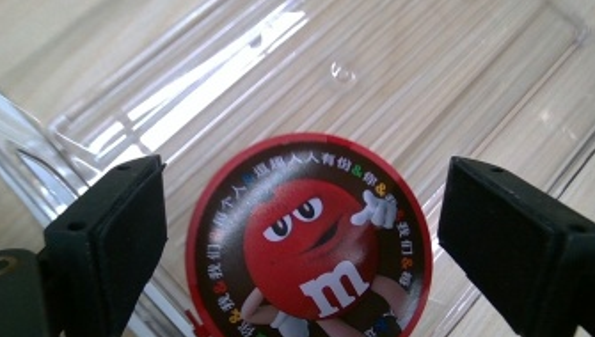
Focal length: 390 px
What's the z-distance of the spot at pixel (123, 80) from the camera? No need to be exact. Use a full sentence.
The spot at pixel (123, 80) lies at roughly 18 cm from the camera.
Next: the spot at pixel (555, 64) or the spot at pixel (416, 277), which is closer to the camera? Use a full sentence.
Measured from the camera, the closer of the spot at pixel (555, 64) and the spot at pixel (416, 277) is the spot at pixel (416, 277).
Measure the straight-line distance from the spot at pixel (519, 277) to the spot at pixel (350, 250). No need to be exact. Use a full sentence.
Measured in 3D, the distance from the spot at pixel (519, 277) to the spot at pixel (350, 250) is 3 cm.
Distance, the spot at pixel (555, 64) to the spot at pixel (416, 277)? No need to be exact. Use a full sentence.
The estimated distance from the spot at pixel (416, 277) to the spot at pixel (555, 64) is 19 cm.
